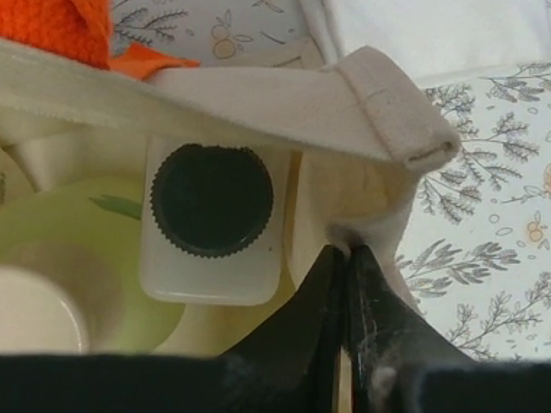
Input: Tell me the distance from the camera to the surface at x=505, y=322.
Output: 36.8 cm.
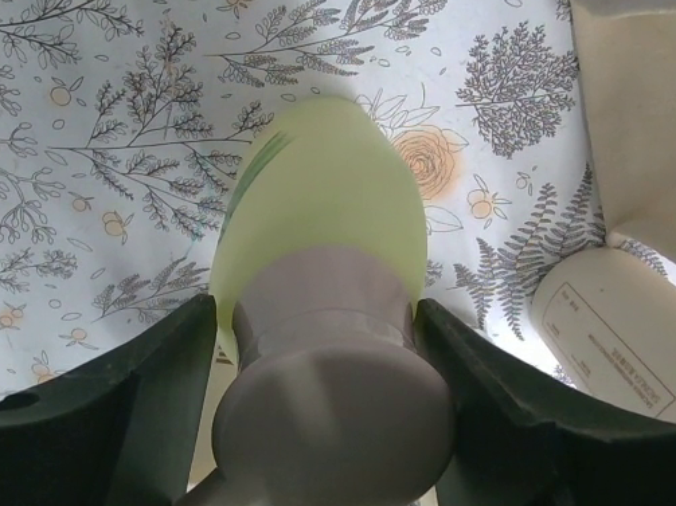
Input: Tell me the distance from the camera to the surface at x=480, y=359.
Output: 9.9 cm.
